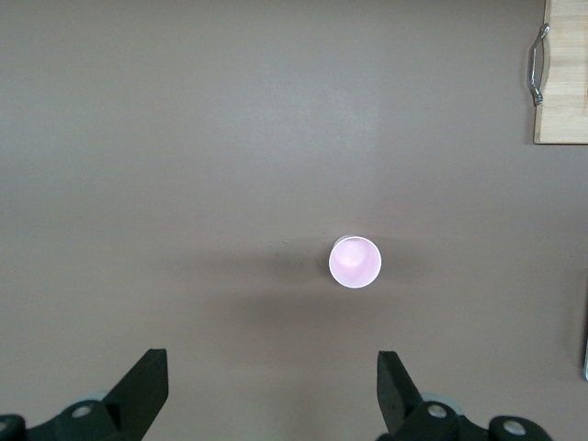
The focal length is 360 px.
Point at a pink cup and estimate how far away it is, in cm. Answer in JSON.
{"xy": [354, 259], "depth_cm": 59.0}
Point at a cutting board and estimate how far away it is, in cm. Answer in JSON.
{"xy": [562, 114], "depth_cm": 55.1}
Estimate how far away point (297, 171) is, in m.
0.583
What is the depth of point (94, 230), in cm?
60.6
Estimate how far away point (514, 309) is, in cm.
60.4
